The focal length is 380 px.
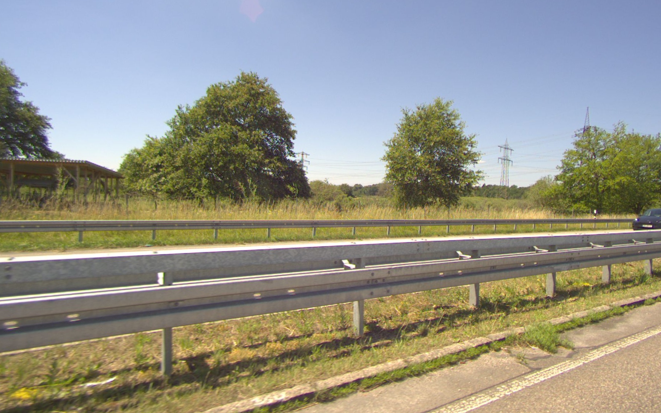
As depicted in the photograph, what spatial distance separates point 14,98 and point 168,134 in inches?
551

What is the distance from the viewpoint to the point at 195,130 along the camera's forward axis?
3397cm

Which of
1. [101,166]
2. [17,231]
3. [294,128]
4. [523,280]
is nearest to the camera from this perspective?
[523,280]

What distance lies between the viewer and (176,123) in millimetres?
34450

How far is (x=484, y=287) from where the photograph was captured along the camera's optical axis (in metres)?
6.22

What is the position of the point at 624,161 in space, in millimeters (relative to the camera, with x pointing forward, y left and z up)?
(46927, -36986, 5472)

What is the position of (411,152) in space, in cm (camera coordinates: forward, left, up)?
(2939, -639, 409)

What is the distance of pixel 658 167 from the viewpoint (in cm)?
5284

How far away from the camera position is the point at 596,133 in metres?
48.8

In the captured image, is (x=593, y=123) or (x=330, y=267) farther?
(x=593, y=123)

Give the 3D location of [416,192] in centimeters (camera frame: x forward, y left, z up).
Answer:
(3185, -732, 120)

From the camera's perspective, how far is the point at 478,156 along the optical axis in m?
31.1

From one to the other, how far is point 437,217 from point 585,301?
13822 millimetres

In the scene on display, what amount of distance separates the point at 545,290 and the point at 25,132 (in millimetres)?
54633

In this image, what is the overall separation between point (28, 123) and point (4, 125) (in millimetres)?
2705

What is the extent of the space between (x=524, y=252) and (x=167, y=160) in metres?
33.5

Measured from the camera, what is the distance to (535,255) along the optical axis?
5.54 m

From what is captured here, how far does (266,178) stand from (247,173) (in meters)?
2.02

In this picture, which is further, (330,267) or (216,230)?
(216,230)

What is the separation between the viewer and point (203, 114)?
3355cm

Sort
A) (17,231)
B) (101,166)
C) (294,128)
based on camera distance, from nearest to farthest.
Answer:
(17,231), (101,166), (294,128)

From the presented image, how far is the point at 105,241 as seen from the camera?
11.2 meters

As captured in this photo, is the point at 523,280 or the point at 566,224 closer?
the point at 523,280
